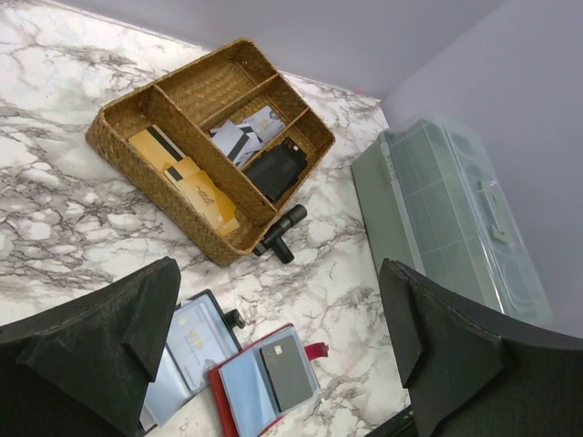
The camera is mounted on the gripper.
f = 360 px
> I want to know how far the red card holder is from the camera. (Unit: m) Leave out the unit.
0.511
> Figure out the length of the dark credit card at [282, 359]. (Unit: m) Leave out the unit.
0.087
